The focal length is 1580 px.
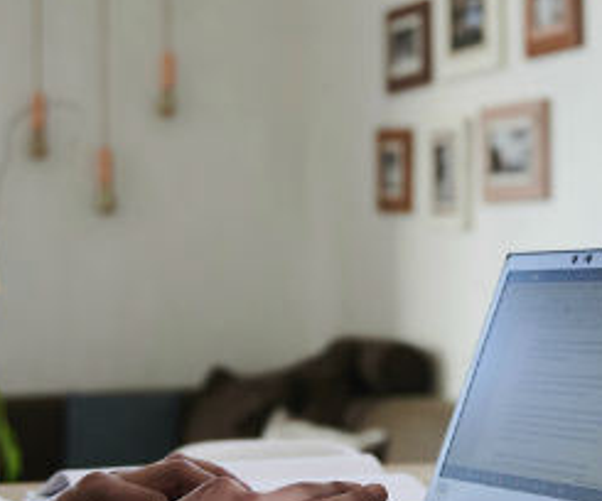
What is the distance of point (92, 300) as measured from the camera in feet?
18.5

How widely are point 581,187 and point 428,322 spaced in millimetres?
1010

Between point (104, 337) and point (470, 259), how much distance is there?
1509mm

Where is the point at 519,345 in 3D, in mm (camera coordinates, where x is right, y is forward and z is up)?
(183, 1312, -79)

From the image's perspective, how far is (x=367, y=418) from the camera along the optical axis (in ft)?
15.7

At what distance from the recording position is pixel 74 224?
562 centimetres

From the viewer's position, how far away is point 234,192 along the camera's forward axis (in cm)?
588

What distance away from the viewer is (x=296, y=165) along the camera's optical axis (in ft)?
19.7

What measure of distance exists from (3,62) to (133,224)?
72 centimetres

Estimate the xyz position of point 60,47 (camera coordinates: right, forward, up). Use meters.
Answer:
(-0.85, 5.64, 0.71)

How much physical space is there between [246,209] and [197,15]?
0.73m

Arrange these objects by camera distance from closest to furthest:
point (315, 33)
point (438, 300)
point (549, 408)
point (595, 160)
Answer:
point (549, 408)
point (595, 160)
point (438, 300)
point (315, 33)

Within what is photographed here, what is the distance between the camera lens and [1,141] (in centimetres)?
556

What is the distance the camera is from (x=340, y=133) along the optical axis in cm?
572

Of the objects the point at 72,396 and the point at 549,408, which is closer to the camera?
the point at 549,408

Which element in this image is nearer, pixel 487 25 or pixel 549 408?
pixel 549 408

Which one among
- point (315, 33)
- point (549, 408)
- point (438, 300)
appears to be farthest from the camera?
point (315, 33)

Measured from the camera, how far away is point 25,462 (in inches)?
205

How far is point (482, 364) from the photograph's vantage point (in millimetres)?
1349

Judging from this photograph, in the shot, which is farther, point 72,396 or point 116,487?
point 72,396

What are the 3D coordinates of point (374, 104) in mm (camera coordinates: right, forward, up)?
(255, 5452, 504)

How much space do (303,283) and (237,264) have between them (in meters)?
0.29

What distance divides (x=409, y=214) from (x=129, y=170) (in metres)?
1.11
